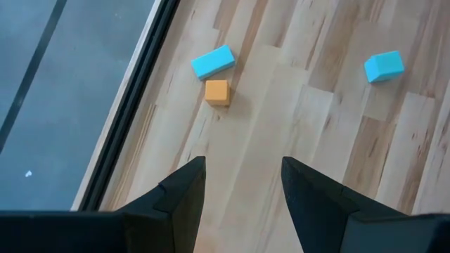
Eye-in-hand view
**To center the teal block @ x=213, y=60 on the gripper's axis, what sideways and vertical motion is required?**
You'd move 1.2 in left and 1.4 in up.

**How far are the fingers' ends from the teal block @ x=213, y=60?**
My estimate: 10.3 in.

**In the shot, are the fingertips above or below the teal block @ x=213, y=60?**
In the shot, the fingertips are below the teal block @ x=213, y=60.

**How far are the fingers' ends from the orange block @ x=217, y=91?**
My estimate: 8.6 in.

